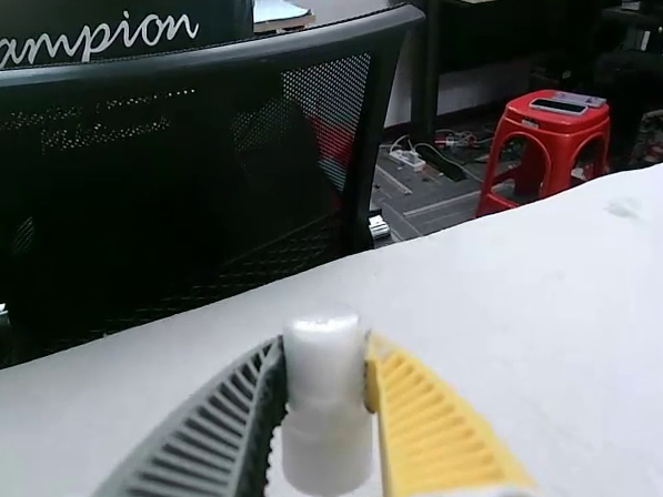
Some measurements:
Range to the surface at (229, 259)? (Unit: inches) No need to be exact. 23 inches
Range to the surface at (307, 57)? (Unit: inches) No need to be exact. 16 inches
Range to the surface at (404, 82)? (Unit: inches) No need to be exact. 87 inches
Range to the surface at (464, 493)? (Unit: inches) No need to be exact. 3 inches
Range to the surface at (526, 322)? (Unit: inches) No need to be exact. 15 inches
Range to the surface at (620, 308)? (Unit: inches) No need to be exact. 15 inches
